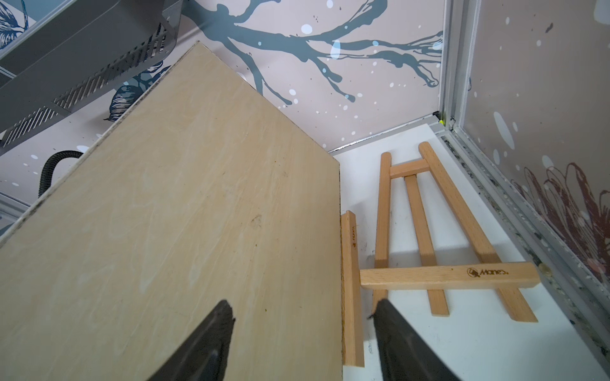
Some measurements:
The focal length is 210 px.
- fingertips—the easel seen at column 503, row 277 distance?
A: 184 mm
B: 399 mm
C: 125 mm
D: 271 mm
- D
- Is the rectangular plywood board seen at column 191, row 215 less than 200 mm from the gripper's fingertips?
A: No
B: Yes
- B
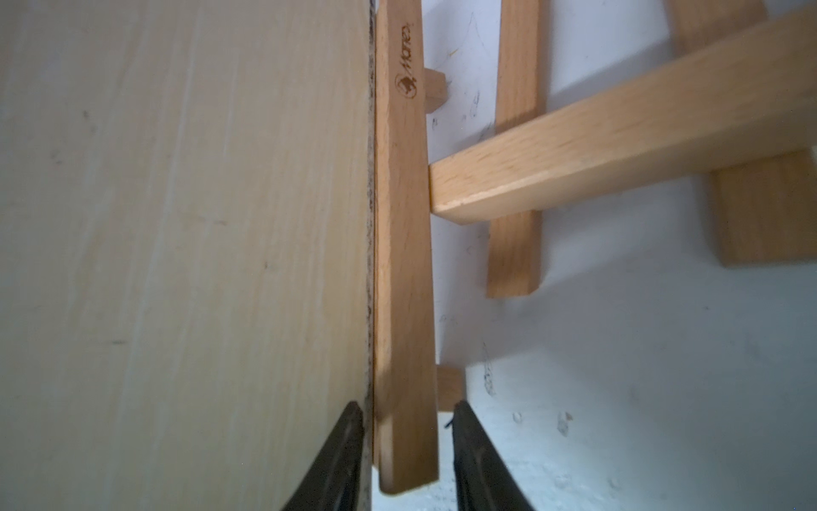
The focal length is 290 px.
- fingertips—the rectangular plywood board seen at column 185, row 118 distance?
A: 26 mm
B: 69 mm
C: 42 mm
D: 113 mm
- D
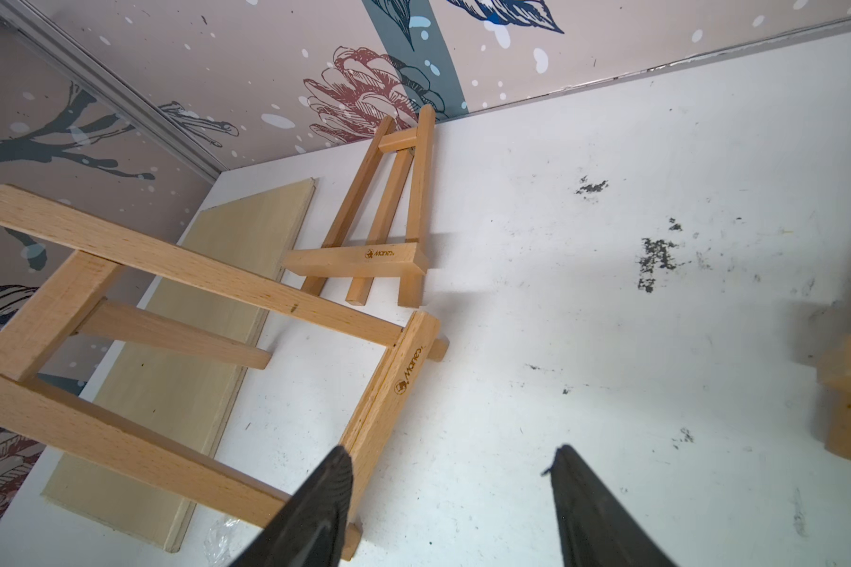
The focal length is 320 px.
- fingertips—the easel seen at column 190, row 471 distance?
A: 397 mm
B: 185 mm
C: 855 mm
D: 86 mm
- B
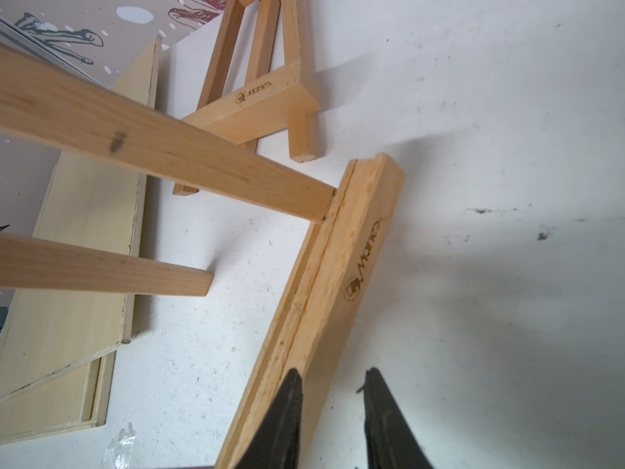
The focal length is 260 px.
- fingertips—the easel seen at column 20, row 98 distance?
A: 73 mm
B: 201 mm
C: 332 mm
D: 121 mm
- D
